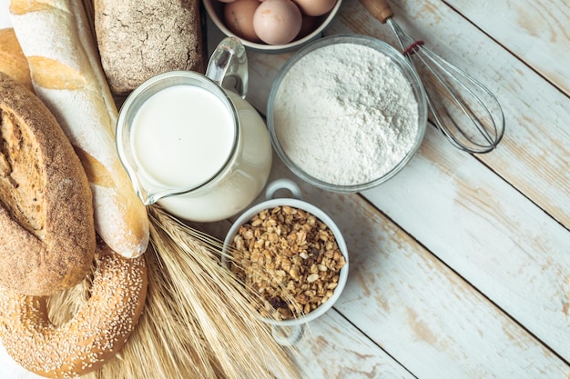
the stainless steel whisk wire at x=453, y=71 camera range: 0.86 m
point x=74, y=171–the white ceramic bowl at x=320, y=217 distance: 0.24 m
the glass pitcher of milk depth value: 0.72 m
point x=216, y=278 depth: 0.80 m
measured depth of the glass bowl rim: 0.83 m
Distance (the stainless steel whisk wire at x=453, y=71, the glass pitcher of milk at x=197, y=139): 0.29 m
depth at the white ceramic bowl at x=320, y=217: 0.83 m
